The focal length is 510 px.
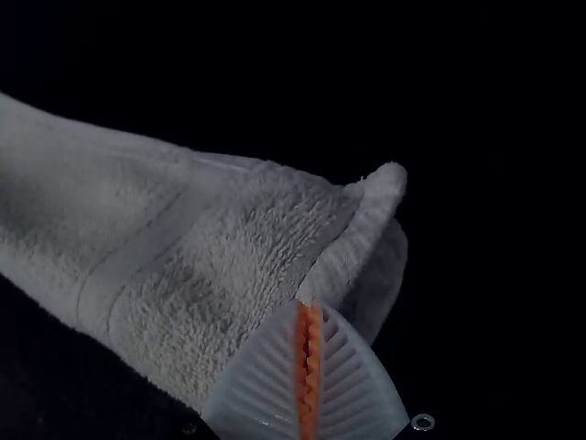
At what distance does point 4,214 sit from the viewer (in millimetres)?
167

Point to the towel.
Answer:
[221, 248]
